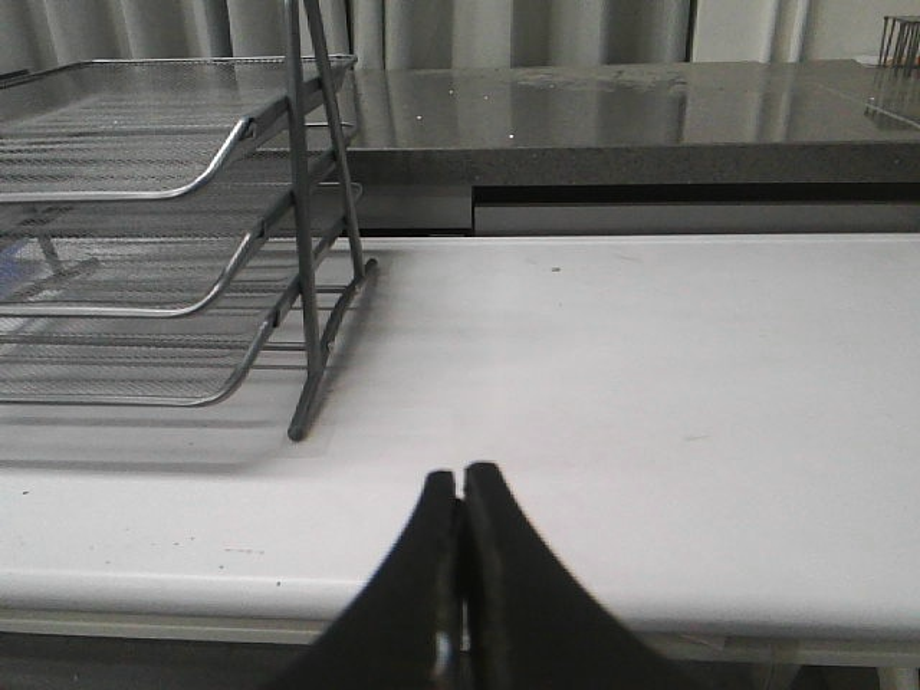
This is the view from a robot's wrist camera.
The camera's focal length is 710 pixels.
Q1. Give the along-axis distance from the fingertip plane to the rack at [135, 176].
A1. 31.7 cm.

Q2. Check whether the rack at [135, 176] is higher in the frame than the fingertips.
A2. Yes.

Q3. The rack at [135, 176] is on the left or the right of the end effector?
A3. Left.

